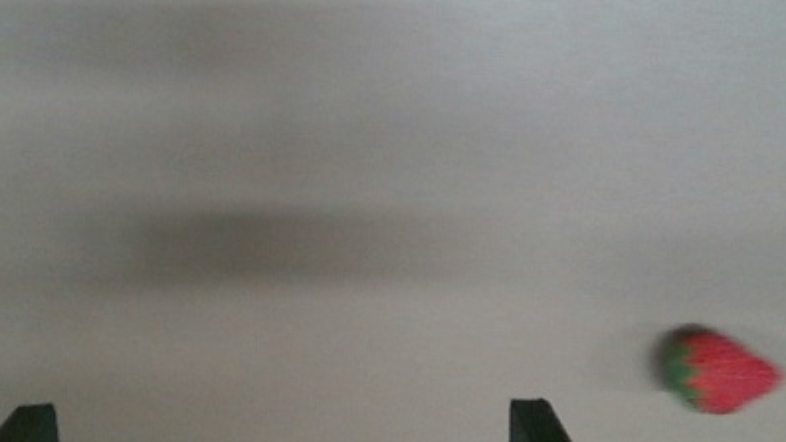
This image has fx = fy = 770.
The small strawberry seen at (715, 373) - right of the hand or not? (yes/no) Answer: yes
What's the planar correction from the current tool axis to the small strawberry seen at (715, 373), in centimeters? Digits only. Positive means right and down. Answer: 16.4, 5.2
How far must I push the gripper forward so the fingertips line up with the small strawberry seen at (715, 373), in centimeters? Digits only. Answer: 13.3
